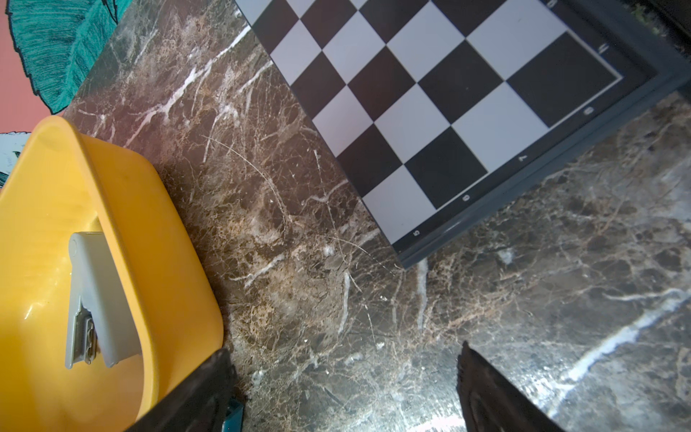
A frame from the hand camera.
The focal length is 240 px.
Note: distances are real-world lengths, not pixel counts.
Prompt: Distance from the point at [575, 329] to the point at [590, 398]?
Response: 1.3 inches.

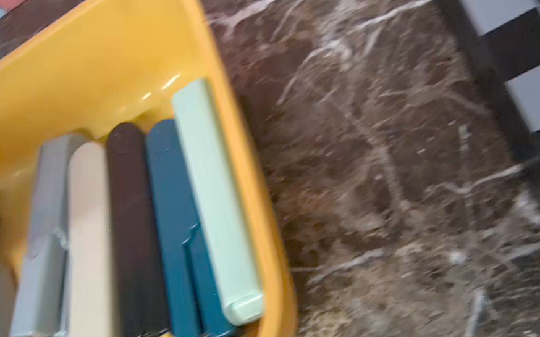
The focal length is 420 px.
Prompt: Distance from the point at [307, 87] to the point at [86, 21]?
Response: 5.7 inches.

